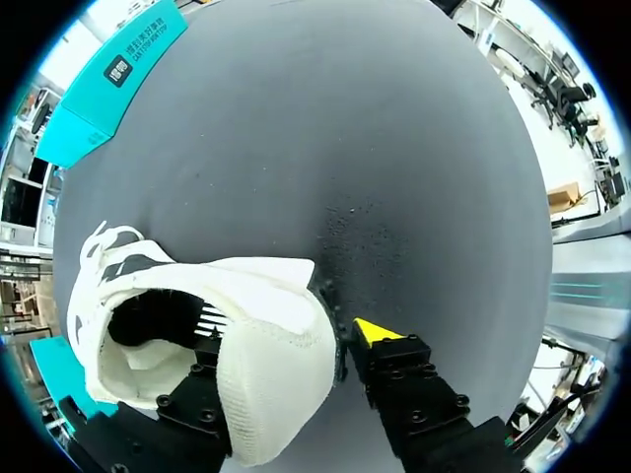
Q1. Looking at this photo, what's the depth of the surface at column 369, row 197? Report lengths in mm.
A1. 155

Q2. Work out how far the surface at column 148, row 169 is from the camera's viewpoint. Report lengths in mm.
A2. 170

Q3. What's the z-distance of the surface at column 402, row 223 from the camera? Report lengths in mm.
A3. 152

